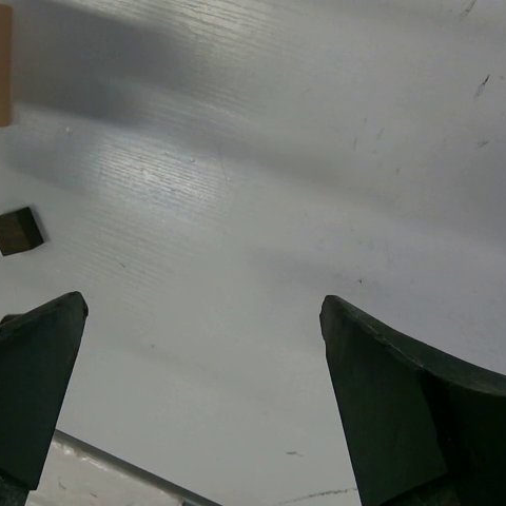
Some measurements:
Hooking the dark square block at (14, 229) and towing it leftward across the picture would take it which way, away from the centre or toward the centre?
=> Away from the centre.
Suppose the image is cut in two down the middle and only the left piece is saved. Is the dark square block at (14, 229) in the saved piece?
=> Yes.
